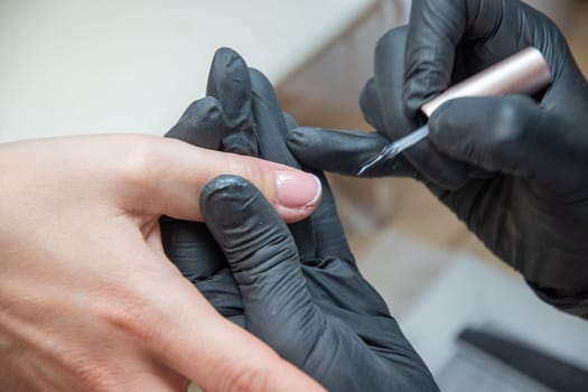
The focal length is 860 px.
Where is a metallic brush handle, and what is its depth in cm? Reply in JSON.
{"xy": [481, 85], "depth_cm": 25.4}
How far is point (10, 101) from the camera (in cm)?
30.0
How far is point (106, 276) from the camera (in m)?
0.23
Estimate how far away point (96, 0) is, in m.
0.32
